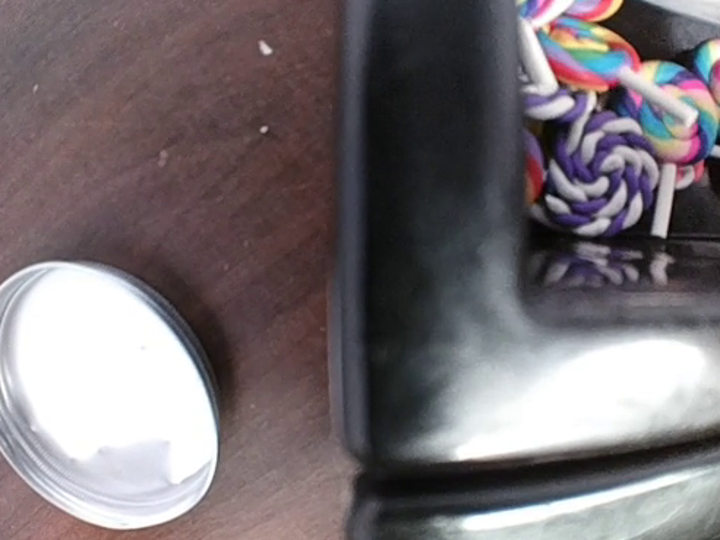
For my depth test, please say which of the point at <394, 305> and the point at <133, 280> is the farther object.
a: the point at <133, 280>
b: the point at <394, 305>
a
For my depth test, please say which of the point at <360, 223> and the point at <192, 537> is the farther object.
a: the point at <360, 223>
b: the point at <192, 537>
b
How far are the point at <394, 305> and the round silver metal lid at pixel <95, 394> from each other?
a: 128.8 cm
b: 60.4 cm
c: 28.3 cm
d: 13.3 cm
d
What's the depth of the round silver metal lid at pixel <95, 394> in this frame?
a: 13.8 cm
b: 6.8 cm
a
